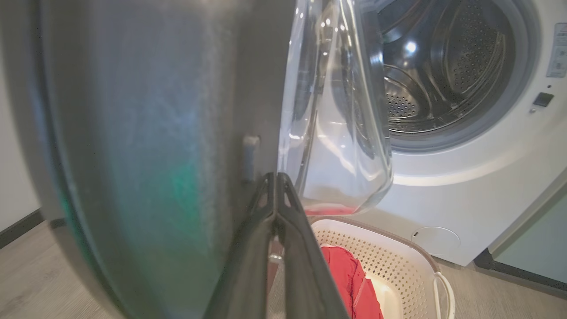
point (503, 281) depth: 0.565m
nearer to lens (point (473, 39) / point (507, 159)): point (473, 39)
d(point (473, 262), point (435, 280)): 0.315m
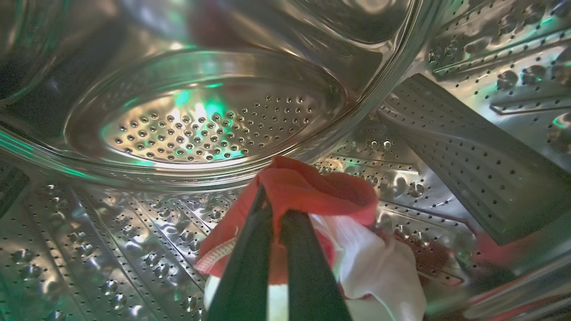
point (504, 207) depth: 0.126m
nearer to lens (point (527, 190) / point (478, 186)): point (527, 190)
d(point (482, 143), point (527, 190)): 0.037m
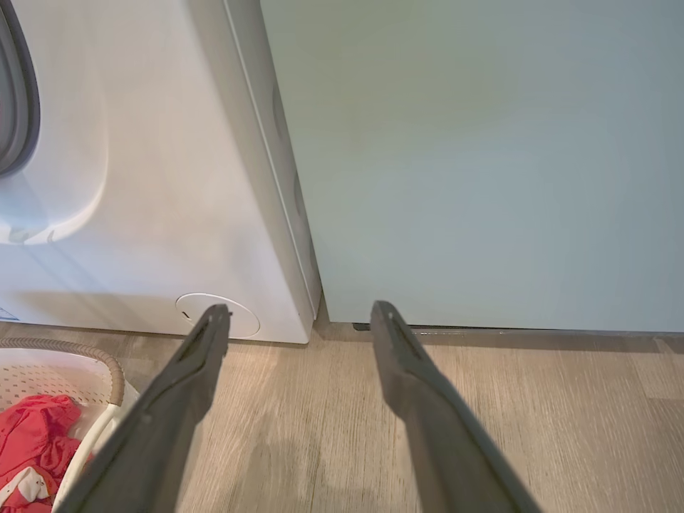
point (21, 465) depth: 0.361m
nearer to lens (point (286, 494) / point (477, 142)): point (477, 142)
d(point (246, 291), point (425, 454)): 0.337m
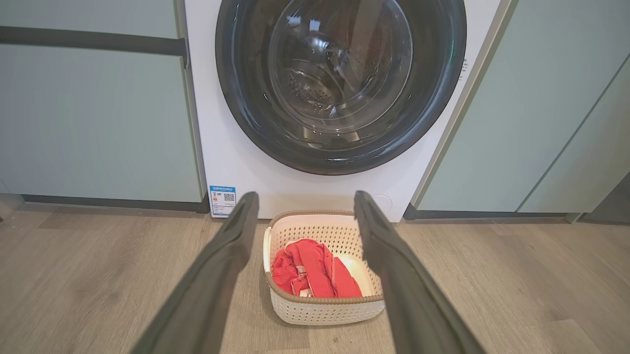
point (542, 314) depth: 0.617m
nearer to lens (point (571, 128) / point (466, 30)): point (466, 30)
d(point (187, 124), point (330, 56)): 0.352m
